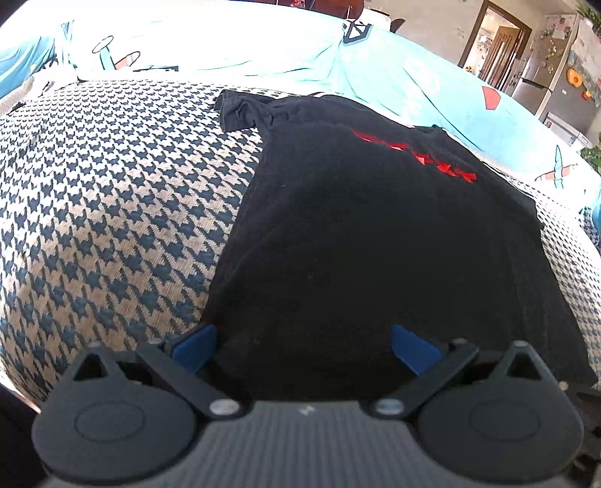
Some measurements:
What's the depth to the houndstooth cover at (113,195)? 205 millimetres
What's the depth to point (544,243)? 357 millimetres
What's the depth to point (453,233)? 266 millimetres
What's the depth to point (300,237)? 212 millimetres
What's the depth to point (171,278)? 171 millimetres
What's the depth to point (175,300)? 161 millimetres
